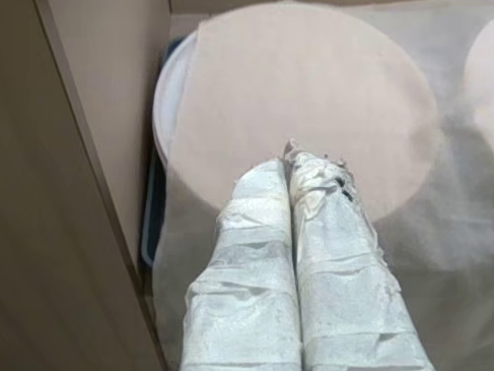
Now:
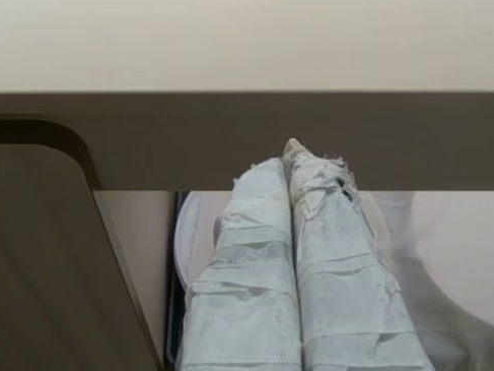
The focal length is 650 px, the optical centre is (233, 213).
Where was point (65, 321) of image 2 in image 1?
out of view
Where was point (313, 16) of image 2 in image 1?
out of view
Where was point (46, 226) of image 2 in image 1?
out of view
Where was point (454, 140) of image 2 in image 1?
out of view
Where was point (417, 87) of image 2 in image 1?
out of view
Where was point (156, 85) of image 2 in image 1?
out of view
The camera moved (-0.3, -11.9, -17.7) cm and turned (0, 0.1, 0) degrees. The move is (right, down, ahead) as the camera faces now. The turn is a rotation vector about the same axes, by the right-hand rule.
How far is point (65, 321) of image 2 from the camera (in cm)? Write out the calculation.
In image 1: out of view, so can't triangulate
Depth by eye: about 53.0 cm
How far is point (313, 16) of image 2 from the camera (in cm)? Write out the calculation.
In image 1: out of view, so can't triangulate
Depth by eye: about 31.7 cm
